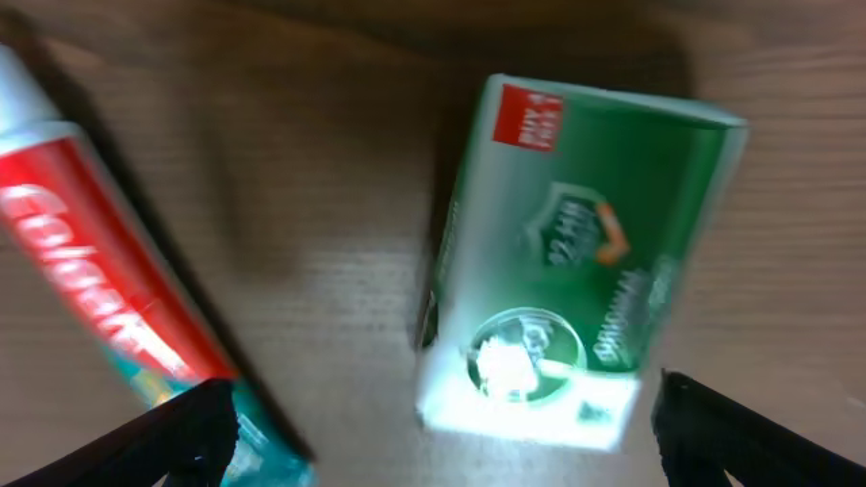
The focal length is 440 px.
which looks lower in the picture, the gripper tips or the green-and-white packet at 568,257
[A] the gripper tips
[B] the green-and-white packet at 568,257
[A] the gripper tips
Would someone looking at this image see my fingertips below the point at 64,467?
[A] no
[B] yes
[A] no
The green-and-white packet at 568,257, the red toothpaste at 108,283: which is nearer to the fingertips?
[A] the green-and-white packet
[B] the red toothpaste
[A] the green-and-white packet
